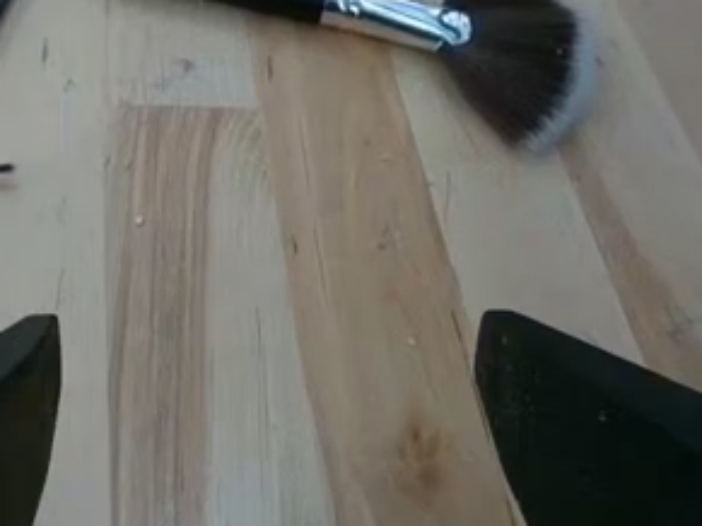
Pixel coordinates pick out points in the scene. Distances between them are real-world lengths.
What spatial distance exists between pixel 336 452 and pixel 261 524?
22 millimetres

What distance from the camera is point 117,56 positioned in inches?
8.05

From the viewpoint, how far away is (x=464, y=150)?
0.225 m

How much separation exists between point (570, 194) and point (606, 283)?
1.08 inches

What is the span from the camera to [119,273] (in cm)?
17.3

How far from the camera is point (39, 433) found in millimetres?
91

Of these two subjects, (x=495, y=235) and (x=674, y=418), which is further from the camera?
(x=495, y=235)

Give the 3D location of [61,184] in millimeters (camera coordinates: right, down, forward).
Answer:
(-70, -19, 180)

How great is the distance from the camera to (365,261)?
196 mm

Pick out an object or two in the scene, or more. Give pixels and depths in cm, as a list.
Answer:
- fluffy black brush [387,8]: 22.8 cm

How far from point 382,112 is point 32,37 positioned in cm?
10.0

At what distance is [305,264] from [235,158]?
0.034m

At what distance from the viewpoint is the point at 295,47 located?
22.6 cm

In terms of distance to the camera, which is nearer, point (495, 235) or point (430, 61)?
point (495, 235)

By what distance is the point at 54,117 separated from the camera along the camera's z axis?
0.189m

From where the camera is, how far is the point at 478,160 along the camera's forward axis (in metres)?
0.224

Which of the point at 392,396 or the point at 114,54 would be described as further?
the point at 114,54

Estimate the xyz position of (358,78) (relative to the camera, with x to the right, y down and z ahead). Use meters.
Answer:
(0.001, -0.053, 0.227)
